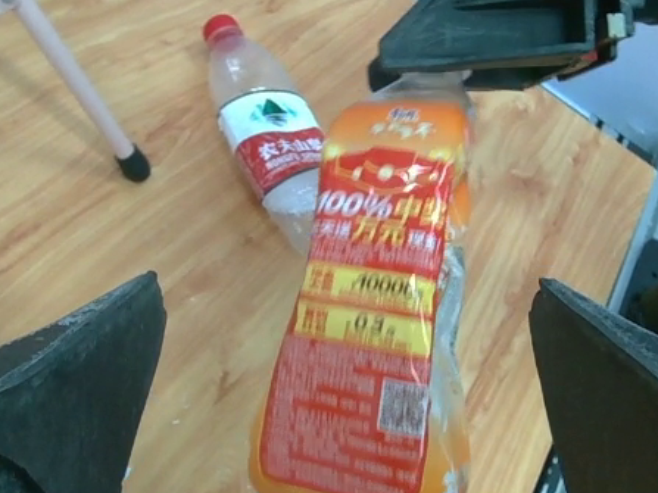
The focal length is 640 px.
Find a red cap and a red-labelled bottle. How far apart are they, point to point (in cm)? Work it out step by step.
Red cap: pixel (223, 24), depth ≈ 52.0 cm
Red-labelled bottle: pixel (270, 127), depth ≈ 46.8 cm
Gap in the image plane ≈ 10.2 cm
Depth gap = 52.0 - 46.8 = 5.2 cm
Straight-line distance = √(gap in the image plane² + depth gap²) = √(10.2² + 5.2²) = 11.4 cm
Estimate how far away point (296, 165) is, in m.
0.45
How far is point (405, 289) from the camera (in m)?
0.19
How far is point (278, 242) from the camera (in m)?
0.47
